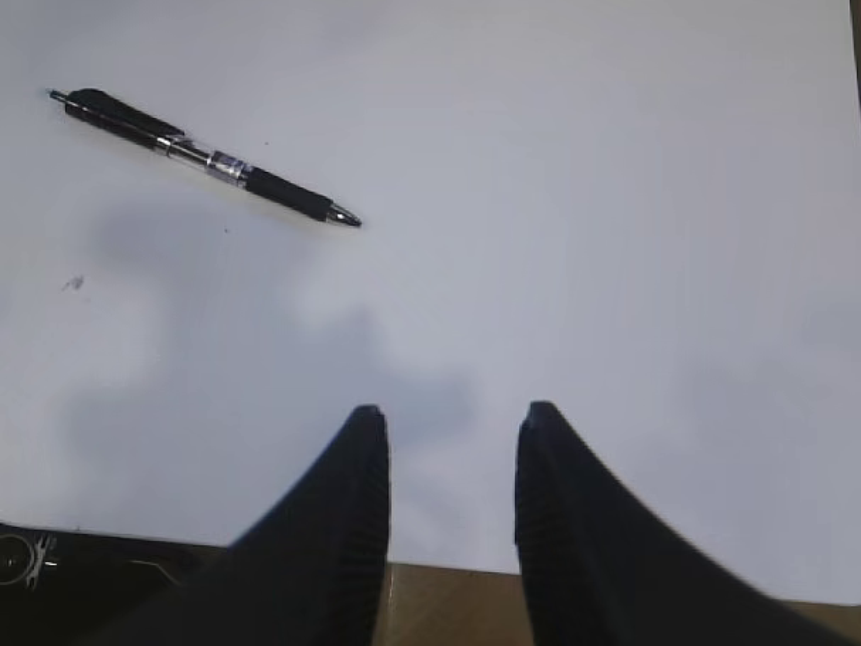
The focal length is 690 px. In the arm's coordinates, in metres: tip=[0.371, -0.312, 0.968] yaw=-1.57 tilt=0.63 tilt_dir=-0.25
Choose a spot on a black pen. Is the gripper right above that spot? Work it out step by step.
Black pen: at (90, 105)
Where the gripper would land: (362, 414)
Gap right in the image ≈ -0.121 m
Gap up in the image ≈ 0.135 m
Image right, in the arm's axes = (cos(yaw), sin(yaw)) = (cos(-1.57), sin(-1.57)) = (0.001, -1.000)
Image up, in the arm's axes = (-sin(yaw), cos(yaw)) = (1.000, 0.001)
Move = gap right × image right + gap up × image up = -0.121 × (0.001, -1.000) + 0.135 × (1.000, 0.001) = (0.135, 0.121) m
New position = tip + move = (0.371, -0.312) + (0.135, 0.121) = (0.506, -0.191) m
Distance to move = √(0.135² + 0.121²) = 0.181 m
Lined up (within 0.02 m)? 0.181 ≥ 0.02, so no
